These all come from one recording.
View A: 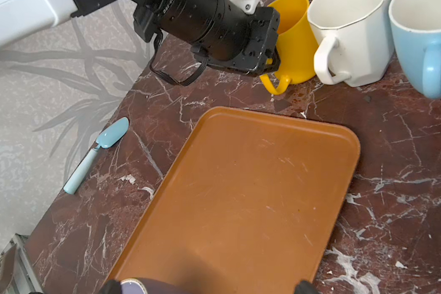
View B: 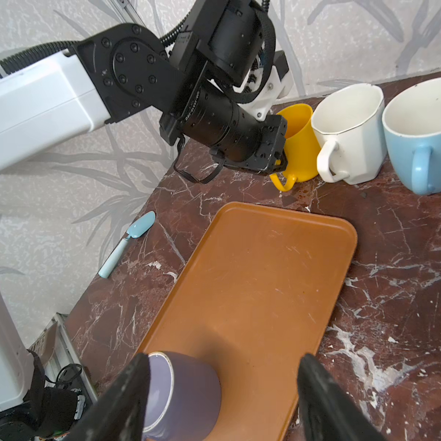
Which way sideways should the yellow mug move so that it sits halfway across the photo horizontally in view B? Left.
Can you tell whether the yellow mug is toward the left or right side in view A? Right.
